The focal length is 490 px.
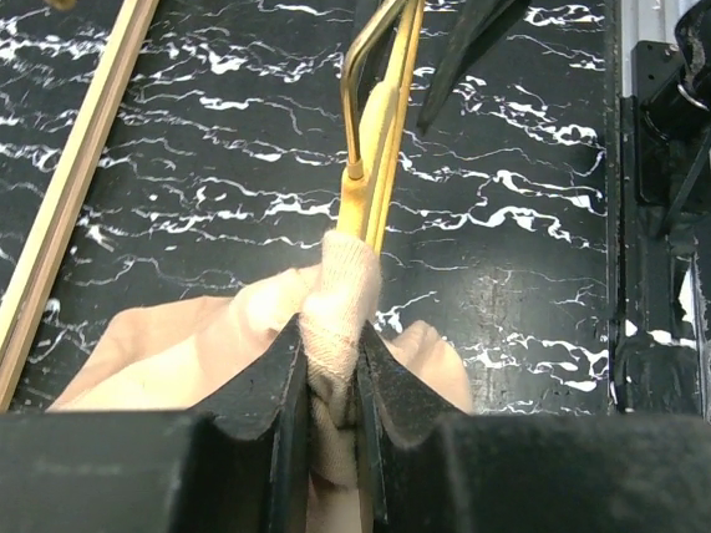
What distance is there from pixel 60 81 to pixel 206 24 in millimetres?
174

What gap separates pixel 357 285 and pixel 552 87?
505mm

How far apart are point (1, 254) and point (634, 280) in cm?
60.4

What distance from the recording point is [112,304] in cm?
44.4

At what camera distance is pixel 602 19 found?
562 millimetres

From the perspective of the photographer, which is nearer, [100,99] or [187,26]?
[100,99]

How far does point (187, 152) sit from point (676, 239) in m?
0.490

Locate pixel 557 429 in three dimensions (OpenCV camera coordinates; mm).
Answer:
(14, 11, 33)

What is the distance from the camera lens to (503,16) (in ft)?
0.693

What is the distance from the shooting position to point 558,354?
43.5cm

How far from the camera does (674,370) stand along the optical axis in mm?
434

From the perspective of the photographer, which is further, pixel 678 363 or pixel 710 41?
pixel 678 363

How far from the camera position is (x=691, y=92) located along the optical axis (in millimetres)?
436

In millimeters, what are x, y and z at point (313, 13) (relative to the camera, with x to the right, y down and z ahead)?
(-49, -292, 559)

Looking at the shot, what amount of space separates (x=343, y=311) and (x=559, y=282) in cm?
39.5

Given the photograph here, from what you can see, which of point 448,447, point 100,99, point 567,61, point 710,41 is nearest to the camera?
point 448,447

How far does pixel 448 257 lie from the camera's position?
1.521 feet

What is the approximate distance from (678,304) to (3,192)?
2.179 feet

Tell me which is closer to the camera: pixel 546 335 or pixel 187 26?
pixel 546 335

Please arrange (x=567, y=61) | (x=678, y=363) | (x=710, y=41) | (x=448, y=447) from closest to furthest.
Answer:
(x=448, y=447) → (x=710, y=41) → (x=678, y=363) → (x=567, y=61)

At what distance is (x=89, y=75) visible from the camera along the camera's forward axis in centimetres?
52.8

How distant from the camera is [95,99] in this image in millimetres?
470

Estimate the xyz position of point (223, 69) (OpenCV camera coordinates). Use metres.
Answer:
(-0.146, -0.217, 0.532)
